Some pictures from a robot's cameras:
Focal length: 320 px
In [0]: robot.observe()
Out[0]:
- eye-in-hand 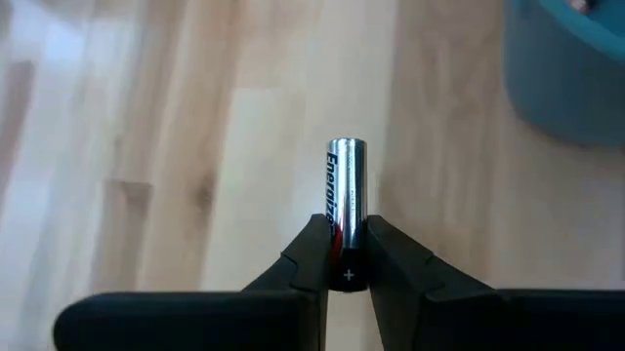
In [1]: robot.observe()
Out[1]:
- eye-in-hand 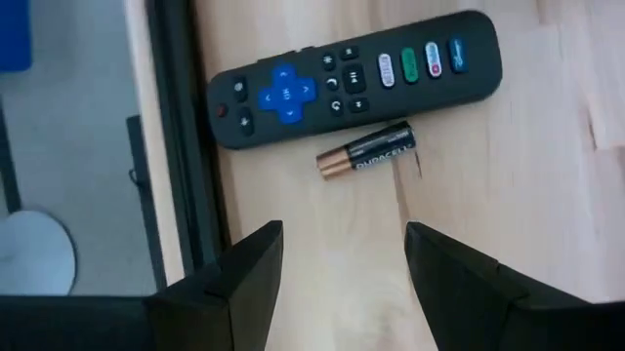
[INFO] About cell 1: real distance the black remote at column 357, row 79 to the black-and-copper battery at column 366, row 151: 3.4 centimetres
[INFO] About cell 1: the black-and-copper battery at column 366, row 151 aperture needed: 1.3 centimetres
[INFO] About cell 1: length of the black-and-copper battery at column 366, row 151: 4.8 centimetres
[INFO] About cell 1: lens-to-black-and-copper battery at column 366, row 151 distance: 15.1 centimetres
